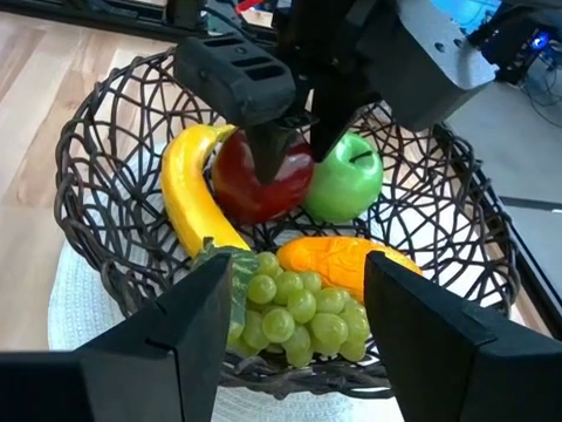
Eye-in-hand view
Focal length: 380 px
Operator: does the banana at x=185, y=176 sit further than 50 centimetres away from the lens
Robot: no
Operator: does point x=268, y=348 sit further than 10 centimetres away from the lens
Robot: yes
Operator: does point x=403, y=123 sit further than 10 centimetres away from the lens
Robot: yes
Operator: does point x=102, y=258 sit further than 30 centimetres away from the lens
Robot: no
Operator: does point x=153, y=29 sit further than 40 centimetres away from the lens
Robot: yes
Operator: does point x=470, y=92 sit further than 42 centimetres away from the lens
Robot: no
